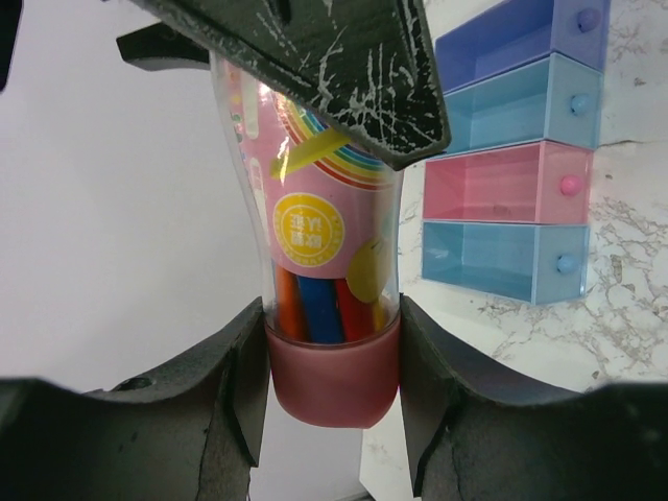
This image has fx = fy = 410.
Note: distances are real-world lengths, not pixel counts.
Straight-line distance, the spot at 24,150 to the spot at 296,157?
Around 54.0 centimeters.
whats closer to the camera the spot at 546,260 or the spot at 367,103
The spot at 367,103.
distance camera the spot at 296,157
Around 9.1 centimeters.
